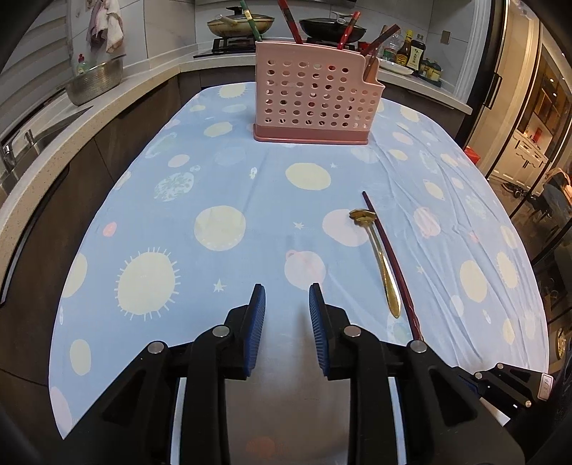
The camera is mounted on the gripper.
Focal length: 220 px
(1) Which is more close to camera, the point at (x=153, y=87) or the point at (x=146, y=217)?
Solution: The point at (x=146, y=217)
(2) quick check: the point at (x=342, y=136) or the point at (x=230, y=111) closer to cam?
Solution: The point at (x=342, y=136)
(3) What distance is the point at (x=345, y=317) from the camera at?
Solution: About 92 millimeters
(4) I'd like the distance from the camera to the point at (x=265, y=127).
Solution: About 286 millimeters
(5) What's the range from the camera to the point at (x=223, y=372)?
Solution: About 65 millimeters
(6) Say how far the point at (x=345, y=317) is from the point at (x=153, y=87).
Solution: About 756 millimeters
